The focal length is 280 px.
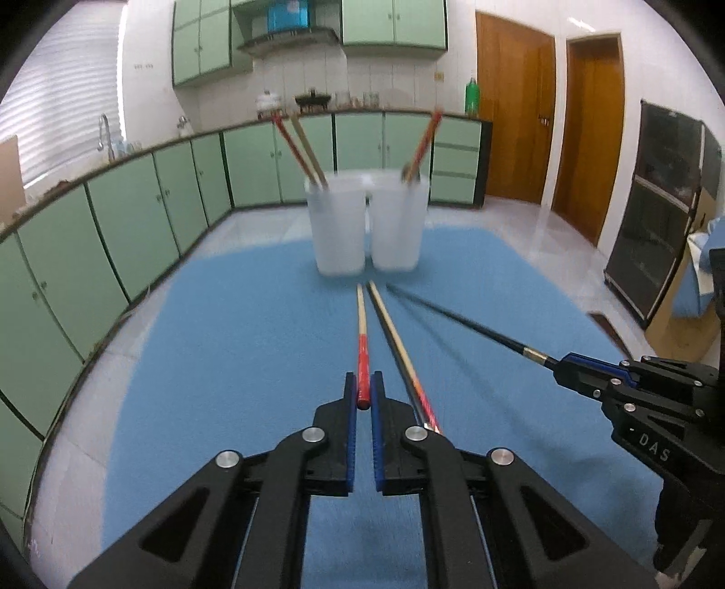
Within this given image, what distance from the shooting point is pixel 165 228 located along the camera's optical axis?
4.162 ft

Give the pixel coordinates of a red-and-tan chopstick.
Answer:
(361, 345)

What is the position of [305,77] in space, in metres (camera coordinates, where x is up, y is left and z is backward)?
(2.045, 0.499, -1.786)

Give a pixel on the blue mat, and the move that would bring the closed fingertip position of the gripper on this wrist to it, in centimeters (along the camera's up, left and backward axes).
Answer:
(227, 340), offset (0.0, 14.7, -14.7)

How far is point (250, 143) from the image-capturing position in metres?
1.771

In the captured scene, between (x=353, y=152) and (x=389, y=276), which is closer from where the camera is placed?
(x=389, y=276)

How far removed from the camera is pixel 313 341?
27.7cm

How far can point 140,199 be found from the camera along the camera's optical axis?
3.362ft

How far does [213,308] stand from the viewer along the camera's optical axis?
32.0 cm

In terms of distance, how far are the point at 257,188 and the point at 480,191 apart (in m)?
1.802

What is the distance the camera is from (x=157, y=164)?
1080 millimetres

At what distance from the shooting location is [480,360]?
0.829ft

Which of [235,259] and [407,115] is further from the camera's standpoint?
[407,115]

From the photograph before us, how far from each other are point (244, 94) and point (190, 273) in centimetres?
257.6

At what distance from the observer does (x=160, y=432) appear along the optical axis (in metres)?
0.184

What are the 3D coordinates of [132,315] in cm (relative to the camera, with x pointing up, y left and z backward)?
(-3.7, 119.1, -107.7)

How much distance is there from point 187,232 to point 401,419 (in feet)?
6.212

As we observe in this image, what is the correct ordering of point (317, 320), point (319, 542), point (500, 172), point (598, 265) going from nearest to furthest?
point (319, 542)
point (317, 320)
point (598, 265)
point (500, 172)

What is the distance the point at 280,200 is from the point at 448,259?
2039mm
